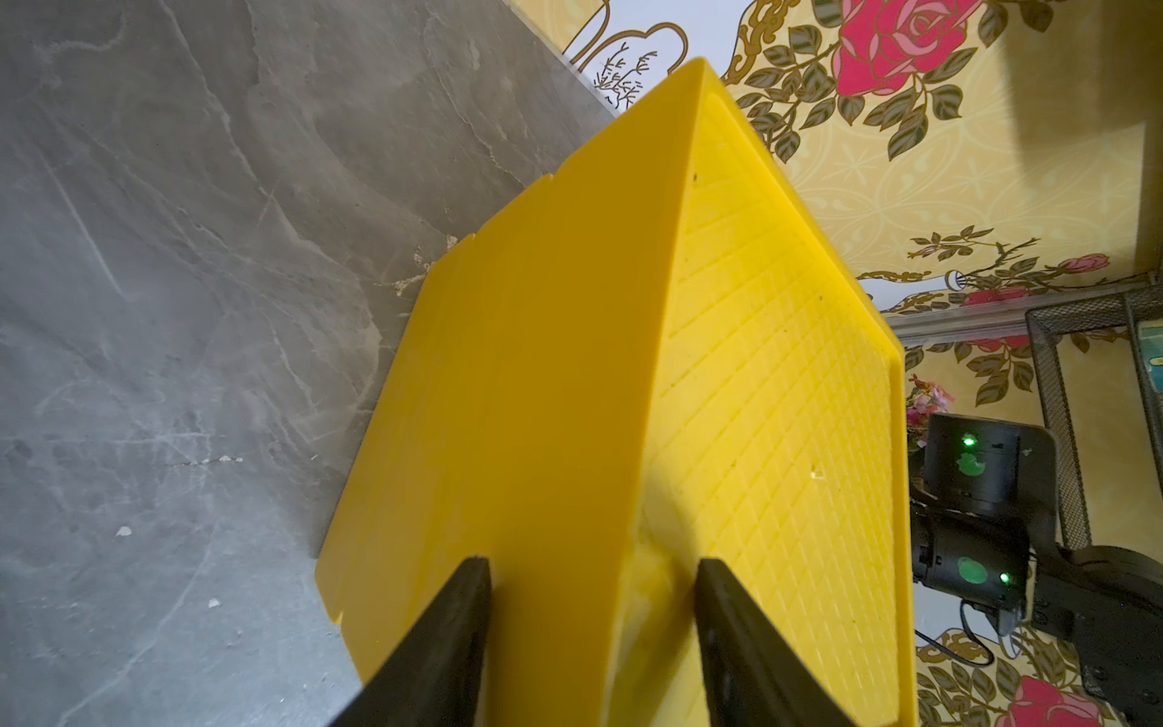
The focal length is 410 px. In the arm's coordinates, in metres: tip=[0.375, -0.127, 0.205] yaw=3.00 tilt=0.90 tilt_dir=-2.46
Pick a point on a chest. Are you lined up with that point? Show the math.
Chest: pixel (554, 378)
Where the gripper would land if it went straight down: (583, 583)
Gap right in the picture ~ 0.001 m
Gap up in the picture ~ 0.047 m
Picture right, in the arm's axes = (cos(yaw), sin(yaw)) = (cos(3.00), sin(3.00)) = (-0.990, 0.141)
Picture up, in the arm's axes = (-sin(yaw), cos(yaw)) = (-0.141, -0.990)
Move = gap right * picture right + gap up * picture up = 0.001 * (-0.990, 0.141) + 0.047 * (-0.141, -0.990) = (-0.008, -0.046) m
Target = tip + move = (0.375, -0.127) + (-0.008, -0.046) = (0.367, -0.173) m
Distance to move = sqrt((-0.008)**2 + (-0.046)**2) = 0.047 m
Lined up (within 0.02 m)? 0.047 >= 0.02, so no
